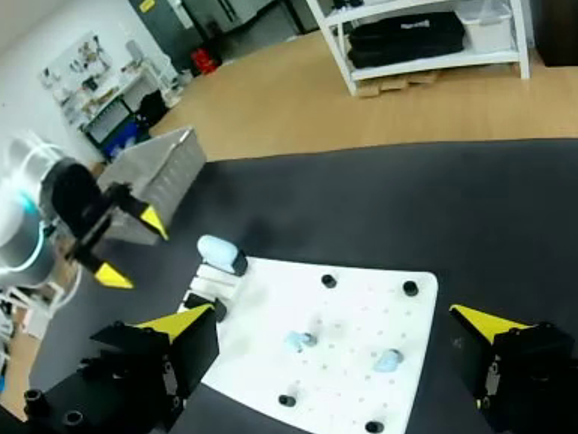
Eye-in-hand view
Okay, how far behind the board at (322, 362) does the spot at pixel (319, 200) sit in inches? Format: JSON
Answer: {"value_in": 5.4}
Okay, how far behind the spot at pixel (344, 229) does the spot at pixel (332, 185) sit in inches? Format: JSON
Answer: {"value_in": 2.1}
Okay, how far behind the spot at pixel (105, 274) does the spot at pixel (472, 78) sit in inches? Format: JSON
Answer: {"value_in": 47.1}
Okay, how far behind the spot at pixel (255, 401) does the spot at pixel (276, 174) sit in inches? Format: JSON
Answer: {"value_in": 8.4}
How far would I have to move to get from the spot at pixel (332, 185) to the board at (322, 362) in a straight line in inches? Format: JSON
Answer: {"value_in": 8.8}
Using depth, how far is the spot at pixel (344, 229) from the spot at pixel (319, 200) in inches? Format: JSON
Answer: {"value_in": 2.5}
